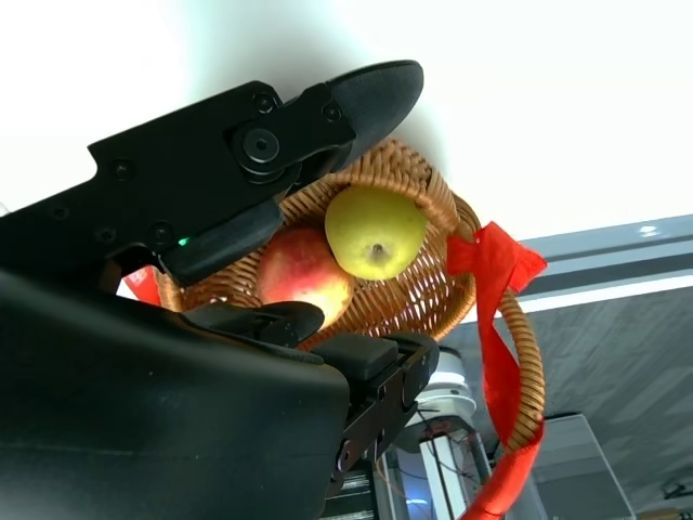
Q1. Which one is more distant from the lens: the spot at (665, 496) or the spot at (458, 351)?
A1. Of the spot at (665, 496) and the spot at (458, 351), the one sitting further away is the spot at (665, 496).

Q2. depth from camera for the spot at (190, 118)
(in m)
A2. The spot at (190, 118) lies at roughly 0.076 m from the camera.

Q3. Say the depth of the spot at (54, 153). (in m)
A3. From the viewpoint of this photo, the spot at (54, 153) is 0.245 m away.

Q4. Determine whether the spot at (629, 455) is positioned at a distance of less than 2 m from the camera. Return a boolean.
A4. false

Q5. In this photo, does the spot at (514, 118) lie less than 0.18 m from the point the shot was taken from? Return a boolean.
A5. false

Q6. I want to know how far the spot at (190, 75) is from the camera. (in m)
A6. From the viewpoint of this photo, the spot at (190, 75) is 0.223 m away.

